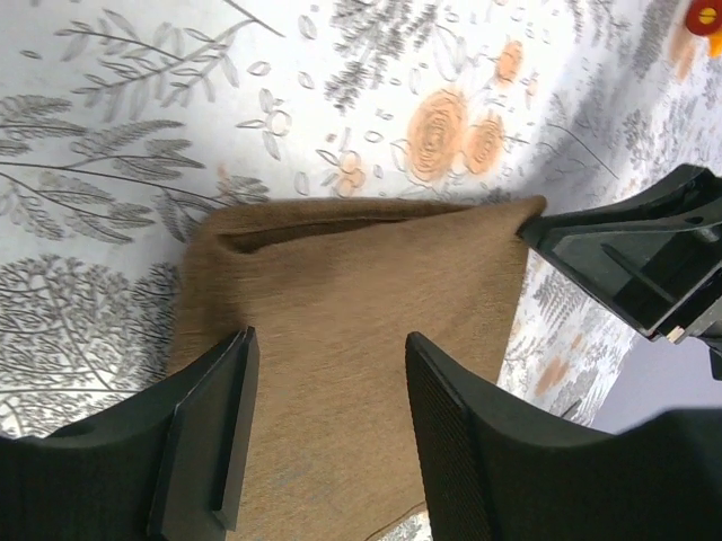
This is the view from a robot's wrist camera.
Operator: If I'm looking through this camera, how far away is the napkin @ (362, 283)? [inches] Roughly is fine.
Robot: Estimated at 8 in.
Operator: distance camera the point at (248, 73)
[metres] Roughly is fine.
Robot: 0.14 m, roughly.
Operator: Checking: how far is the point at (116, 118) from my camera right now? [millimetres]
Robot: Estimated at 118 mm.
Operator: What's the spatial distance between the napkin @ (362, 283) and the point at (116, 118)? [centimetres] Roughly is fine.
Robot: About 11 cm.
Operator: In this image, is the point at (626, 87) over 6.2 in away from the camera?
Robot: yep
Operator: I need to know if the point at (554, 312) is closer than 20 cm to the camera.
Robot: nope
